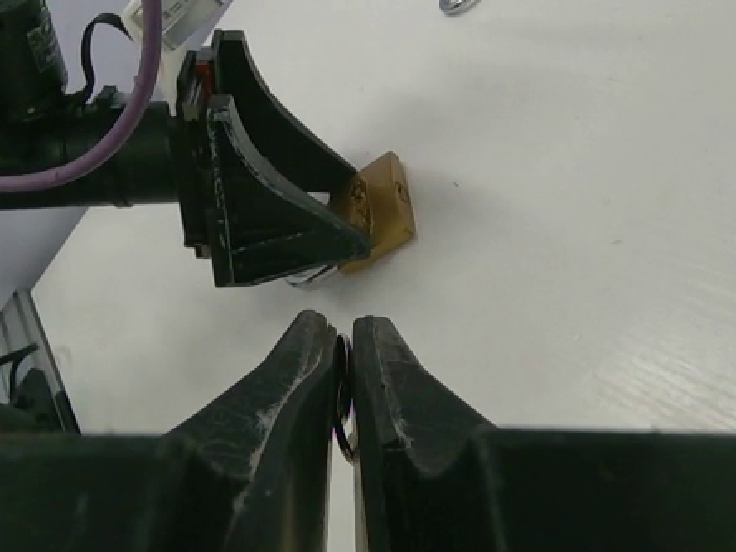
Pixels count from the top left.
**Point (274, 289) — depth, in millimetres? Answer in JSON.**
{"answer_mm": 436}

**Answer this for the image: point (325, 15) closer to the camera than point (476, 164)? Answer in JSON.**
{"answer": false}

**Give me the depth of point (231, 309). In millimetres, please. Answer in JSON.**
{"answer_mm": 458}

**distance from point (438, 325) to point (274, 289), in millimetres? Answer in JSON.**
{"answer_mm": 145}

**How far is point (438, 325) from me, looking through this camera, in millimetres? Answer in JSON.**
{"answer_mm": 330}

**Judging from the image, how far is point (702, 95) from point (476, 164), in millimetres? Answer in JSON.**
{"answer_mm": 118}

